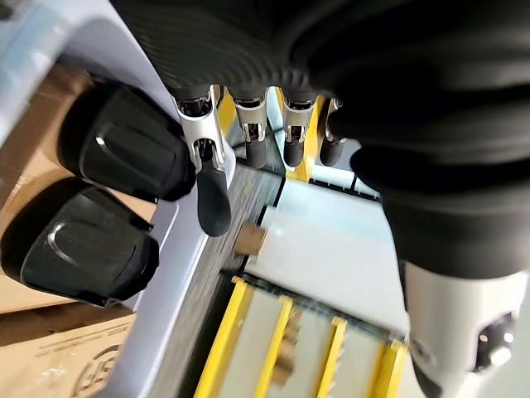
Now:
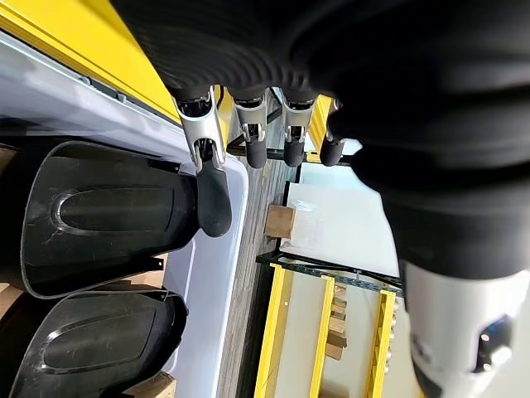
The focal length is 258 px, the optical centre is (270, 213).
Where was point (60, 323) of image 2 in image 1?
[72, 211]
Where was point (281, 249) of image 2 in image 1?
[246, 267]
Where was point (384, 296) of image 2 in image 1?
[334, 327]
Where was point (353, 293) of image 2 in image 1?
[307, 319]
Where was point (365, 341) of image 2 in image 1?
[311, 370]
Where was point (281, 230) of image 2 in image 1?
[250, 248]
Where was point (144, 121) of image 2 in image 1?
hidden
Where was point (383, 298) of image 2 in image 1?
[333, 329]
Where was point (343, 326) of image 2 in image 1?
[293, 351]
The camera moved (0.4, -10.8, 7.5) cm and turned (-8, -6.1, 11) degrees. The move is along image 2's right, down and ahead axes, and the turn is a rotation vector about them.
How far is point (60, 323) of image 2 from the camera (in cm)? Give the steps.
Same point in image 1: (72, 211)
Lens distortion: small
Without the rotation = (72, 211) rotated by (8, 6.1, -11) degrees = (112, 209)
Shift in y = 209 - 323 = -114 px
Pixels from centre = 209 - 213 = -4 px
Depth = (focal length · move down - pixels from centre · move ahead) / shift = (258 · (-10.8) - (-4) · 7.5) / (-114) = (-2786.4 - (-30)) / (-114) = -2756.4 / (-114) = 24.2 cm
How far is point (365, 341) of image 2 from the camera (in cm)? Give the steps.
Same point in image 1: (311, 370)
Lens distortion: small
Without the rotation = (311, 370) rotated by (8, 6.1, -11) degrees = (361, 315)
Shift in y = 315 - 341 = -26 px
Pixels from centre = 315 - 213 = 102 px
Depth = (focal length · move down - pixels from centre · move ahead) / shift = (258 · (-10.8) - 102 · 7.5) / (-26) = (-2786.4 - 765) / (-26) = -3551.4 / (-26) = 136.6 cm
